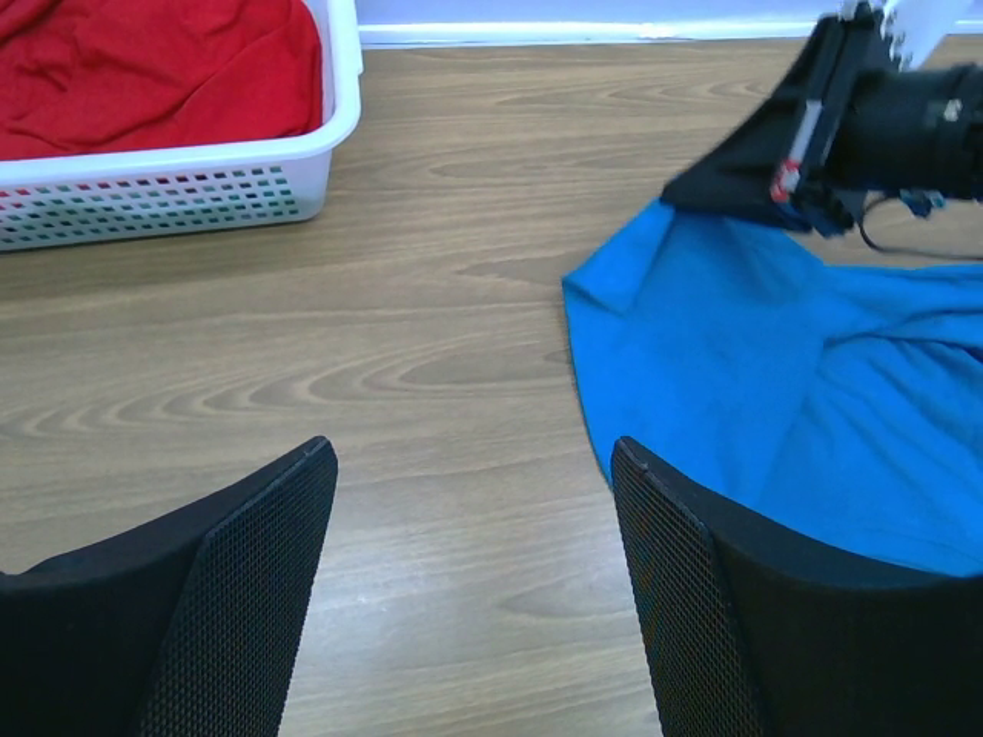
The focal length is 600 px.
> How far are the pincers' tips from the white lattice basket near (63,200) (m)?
0.329
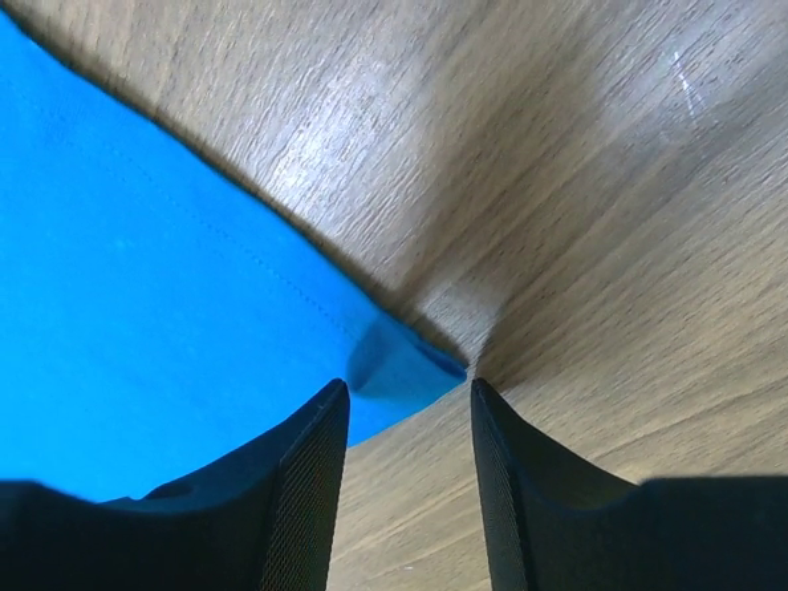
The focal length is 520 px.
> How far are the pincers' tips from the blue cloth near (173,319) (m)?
0.074
